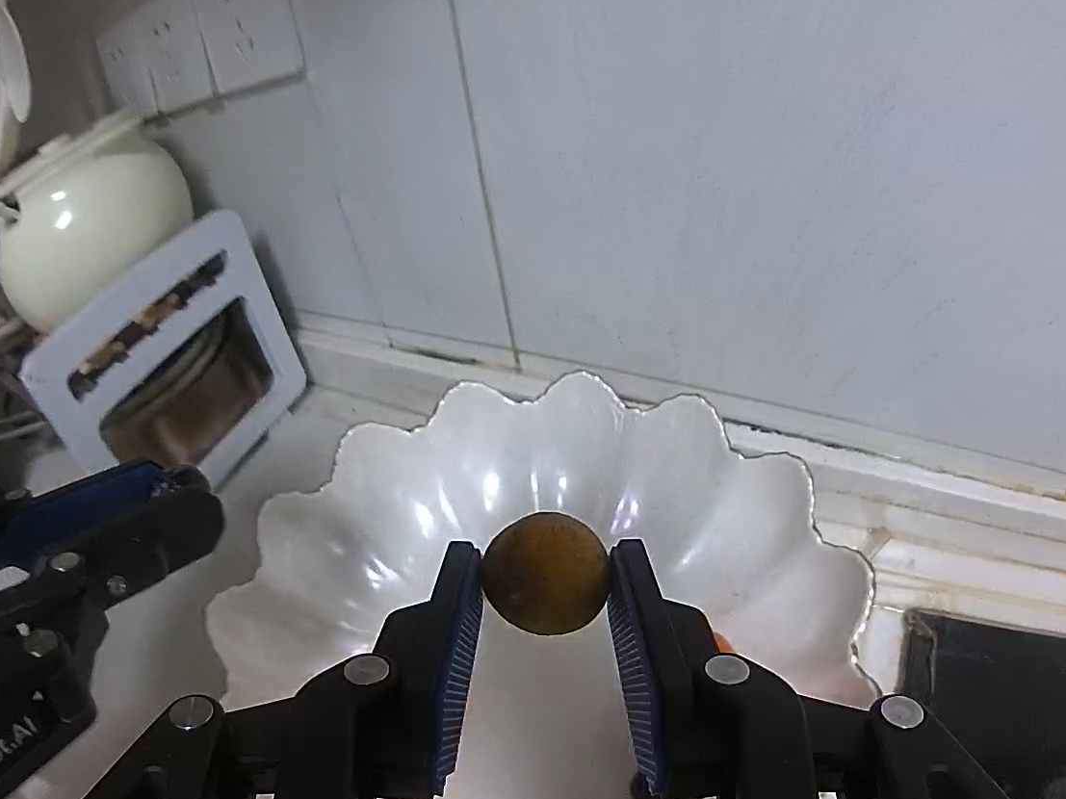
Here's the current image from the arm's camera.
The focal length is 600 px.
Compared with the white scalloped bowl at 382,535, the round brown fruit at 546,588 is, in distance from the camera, closer.
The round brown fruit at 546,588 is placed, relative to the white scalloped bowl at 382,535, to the right in this shot.
